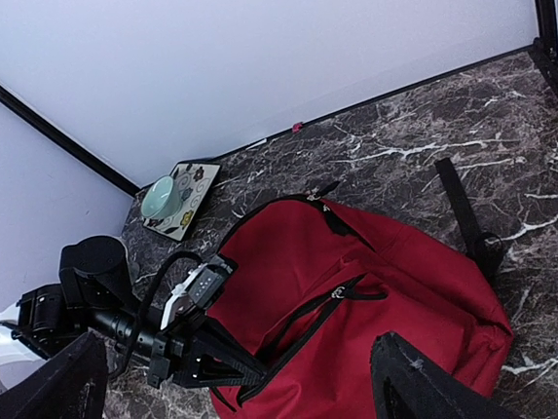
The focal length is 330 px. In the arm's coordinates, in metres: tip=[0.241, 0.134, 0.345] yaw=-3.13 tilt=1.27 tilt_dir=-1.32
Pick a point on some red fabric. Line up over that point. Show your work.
Red fabric: at (439, 306)
Spot straight below the gripper: (420, 390)
Gap right in the image: about 0.049 m
Gap up in the image: about 0.073 m
Image right, in the arm's axes = (cos(yaw), sin(yaw)) = (cos(-3.13), sin(-3.13)) = (-1.000, -0.012)
Image up, in the arm's axes = (-sin(yaw), cos(yaw)) = (0.012, -1.000)
Move = gap right * image right + gap up * image up = 0.049 * (-1.000, -0.012) + 0.073 * (0.012, -1.000) = (-0.048, -0.074) m
Target = tip + move = (0.241, 0.134) + (-0.048, -0.074) = (0.193, 0.060) m
Distance to move = sqrt((-0.048)^2 + (-0.074)^2) = 0.088 m
Lined up already (within 0.02 m)? 0.088 >= 0.02, so no
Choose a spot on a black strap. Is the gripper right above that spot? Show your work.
Black strap: at (485, 247)
Spot straight below the gripper: (420, 390)
Gap right in the image: about 0.126 m
Gap up in the image: about 0.141 m
Image right, in the arm's axes = (cos(yaw), sin(yaw)) = (cos(-3.13), sin(-3.13)) = (-1.000, -0.012)
Image up, in the arm's axes = (-sin(yaw), cos(yaw)) = (0.012, -1.000)
Move = gap right * image right + gap up * image up = 0.126 * (-1.000, -0.012) + 0.141 * (0.012, -1.000) = (-0.124, -0.143) m
Target = tip + move = (0.241, 0.134) + (-0.124, -0.143) = (0.117, -0.009) m
Distance to move = sqrt((-0.124)^2 + (-0.143)^2) = 0.189 m
Lined up (within 0.02 m)? 0.189 >= 0.02, so no
